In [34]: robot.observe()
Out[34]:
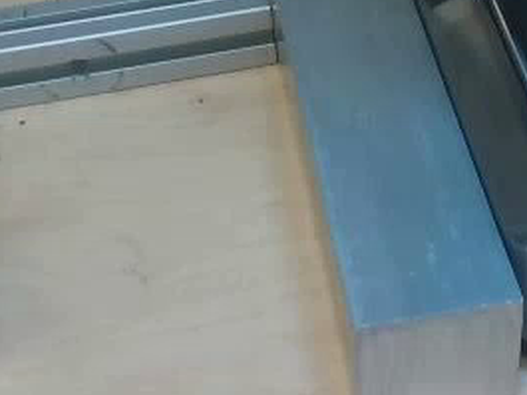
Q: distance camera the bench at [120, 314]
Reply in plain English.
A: About 419 millimeters from the camera.
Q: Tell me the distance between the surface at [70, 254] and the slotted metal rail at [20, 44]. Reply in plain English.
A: Estimated: 98 millimeters.
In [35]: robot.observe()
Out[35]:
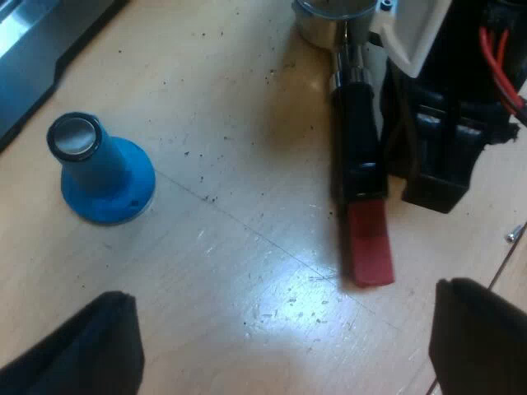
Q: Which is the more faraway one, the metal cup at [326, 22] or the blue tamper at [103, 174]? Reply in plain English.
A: Probably the metal cup.
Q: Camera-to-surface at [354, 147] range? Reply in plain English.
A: It's 280 millimeters away.
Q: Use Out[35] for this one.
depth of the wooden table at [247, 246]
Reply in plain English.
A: I'd say 288 millimeters.
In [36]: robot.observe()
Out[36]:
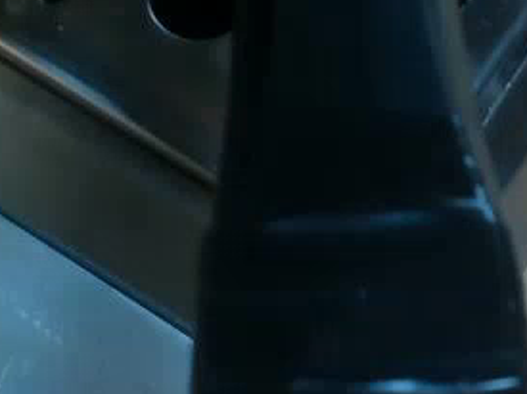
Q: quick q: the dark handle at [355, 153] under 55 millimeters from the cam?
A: no
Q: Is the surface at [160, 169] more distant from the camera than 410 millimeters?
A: no
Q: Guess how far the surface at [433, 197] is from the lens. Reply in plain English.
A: Somewhere near 93 millimeters.
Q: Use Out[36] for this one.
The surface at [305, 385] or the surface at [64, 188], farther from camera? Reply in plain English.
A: That would be the surface at [64, 188].
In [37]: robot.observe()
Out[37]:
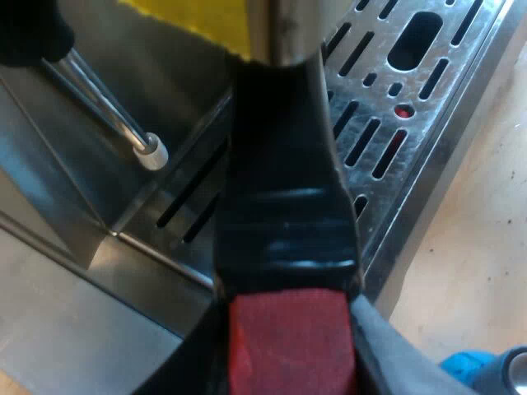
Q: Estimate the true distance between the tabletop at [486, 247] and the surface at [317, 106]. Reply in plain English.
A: roughly 231 millimeters
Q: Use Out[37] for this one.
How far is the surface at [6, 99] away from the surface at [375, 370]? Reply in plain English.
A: Around 148 millimeters, point to point.
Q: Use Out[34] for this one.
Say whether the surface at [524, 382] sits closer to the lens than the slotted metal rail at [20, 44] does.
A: yes
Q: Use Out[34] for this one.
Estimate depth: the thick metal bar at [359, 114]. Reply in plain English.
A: That's 405 millimeters.
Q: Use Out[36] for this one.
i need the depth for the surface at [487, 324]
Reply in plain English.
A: Its depth is about 87 millimeters.
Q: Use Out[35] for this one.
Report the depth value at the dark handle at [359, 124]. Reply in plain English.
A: Approximately 284 millimeters.
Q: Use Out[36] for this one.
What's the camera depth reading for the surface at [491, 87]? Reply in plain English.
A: Somewhere near 210 millimeters.
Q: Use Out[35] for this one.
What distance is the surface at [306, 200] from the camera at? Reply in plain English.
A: 299 millimeters.
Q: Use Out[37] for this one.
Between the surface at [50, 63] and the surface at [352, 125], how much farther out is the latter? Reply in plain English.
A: Depth difference is 116 millimeters.
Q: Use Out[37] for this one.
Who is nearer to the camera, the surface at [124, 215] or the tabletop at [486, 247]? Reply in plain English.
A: That would be the surface at [124, 215].
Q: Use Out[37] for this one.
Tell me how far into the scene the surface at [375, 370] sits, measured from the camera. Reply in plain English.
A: Estimated at 81 millimeters.
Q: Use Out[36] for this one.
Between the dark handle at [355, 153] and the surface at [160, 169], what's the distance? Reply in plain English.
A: Looks like 114 millimeters.
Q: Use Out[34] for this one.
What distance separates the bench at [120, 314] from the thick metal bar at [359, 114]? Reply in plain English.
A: Roughly 108 millimeters.
